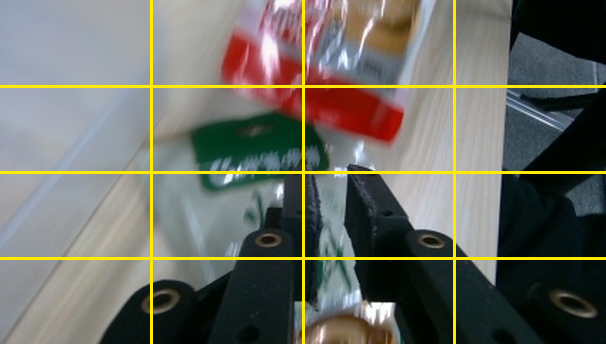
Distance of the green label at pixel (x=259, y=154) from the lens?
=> It's roughly 17.3 cm from the lens.
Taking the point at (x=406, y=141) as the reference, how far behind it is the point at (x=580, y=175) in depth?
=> I'd say 15.3 cm.
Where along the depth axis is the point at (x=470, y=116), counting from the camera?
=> Looks like 22.6 cm.
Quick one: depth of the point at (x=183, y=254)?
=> I'd estimate 14.9 cm.
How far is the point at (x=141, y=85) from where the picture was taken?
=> About 13.8 cm from the camera.
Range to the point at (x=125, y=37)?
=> It's roughly 20.5 cm from the lens.
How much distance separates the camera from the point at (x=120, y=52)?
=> Estimated at 19.9 cm.
